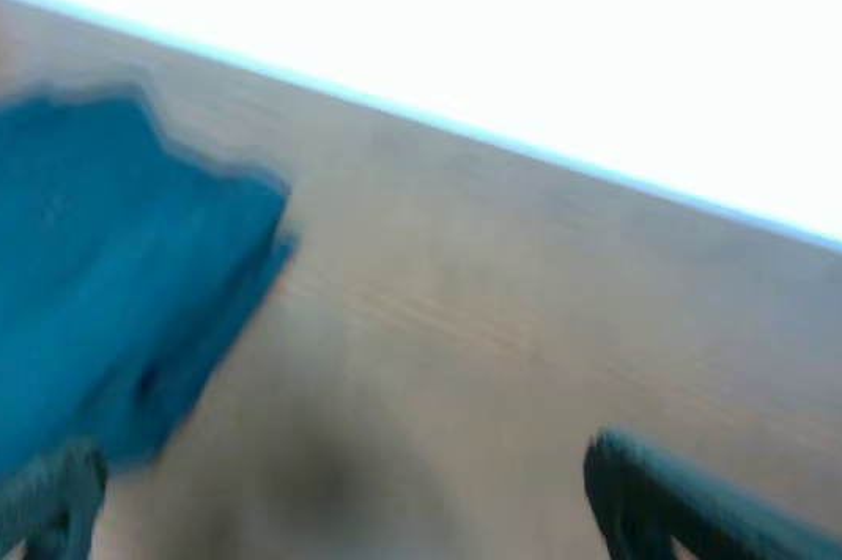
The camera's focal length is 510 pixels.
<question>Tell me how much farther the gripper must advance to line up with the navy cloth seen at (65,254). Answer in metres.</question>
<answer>0.218 metres from the fingertips.</answer>
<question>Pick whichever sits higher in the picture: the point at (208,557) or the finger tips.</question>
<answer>In the picture, the finger tips appear higher than the point at (208,557).</answer>
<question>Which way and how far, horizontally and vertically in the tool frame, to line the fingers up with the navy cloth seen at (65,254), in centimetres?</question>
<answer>Move the gripper 17.4 centimetres left and 5.3 centimetres down.</answer>
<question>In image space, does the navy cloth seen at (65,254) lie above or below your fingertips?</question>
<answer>In the shot, the navy cloth seen at (65,254) is above the fingertips.</answer>
